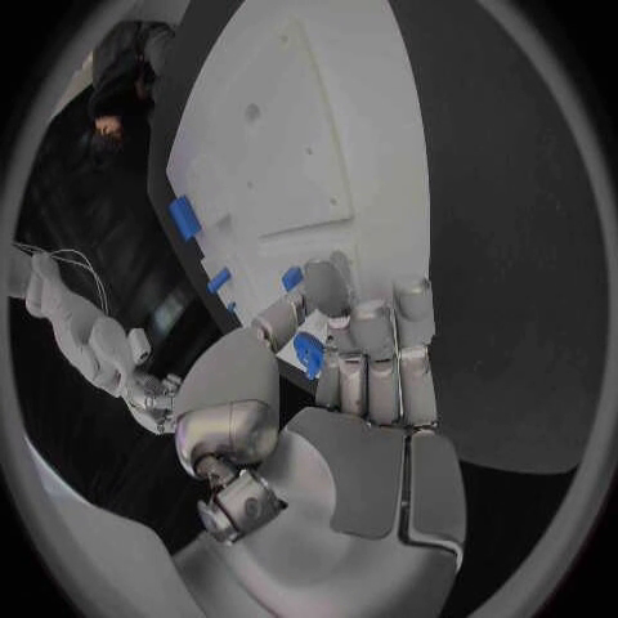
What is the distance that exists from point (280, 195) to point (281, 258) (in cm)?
5.3

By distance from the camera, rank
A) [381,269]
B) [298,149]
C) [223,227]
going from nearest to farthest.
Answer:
[298,149], [381,269], [223,227]

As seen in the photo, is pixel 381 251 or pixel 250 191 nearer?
pixel 381 251

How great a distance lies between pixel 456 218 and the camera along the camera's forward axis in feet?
0.248

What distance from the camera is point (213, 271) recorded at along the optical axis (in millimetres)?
298

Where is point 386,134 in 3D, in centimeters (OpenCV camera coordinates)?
(3.9, -7.2, 6.9)

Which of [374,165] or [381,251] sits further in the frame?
[381,251]

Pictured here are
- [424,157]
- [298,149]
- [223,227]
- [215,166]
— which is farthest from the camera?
[223,227]

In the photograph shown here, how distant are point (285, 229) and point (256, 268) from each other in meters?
0.086

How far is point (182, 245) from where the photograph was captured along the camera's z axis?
419 mm

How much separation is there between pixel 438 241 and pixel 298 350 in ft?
0.667

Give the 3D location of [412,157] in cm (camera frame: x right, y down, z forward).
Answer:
(5.2, -6.2, 6.9)

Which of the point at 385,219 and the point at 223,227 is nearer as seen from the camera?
the point at 385,219

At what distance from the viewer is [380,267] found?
0.118m

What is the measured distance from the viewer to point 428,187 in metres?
0.073

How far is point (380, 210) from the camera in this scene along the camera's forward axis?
9.6cm

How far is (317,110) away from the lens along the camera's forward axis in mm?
74

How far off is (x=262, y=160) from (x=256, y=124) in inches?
0.90

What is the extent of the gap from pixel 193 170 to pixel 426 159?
223 millimetres

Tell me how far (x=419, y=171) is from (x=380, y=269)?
60 millimetres

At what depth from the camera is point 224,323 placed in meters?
0.576

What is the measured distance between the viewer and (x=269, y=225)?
15.2 centimetres

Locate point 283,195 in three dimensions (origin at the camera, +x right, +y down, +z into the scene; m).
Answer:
(-0.021, -0.069, 0.122)
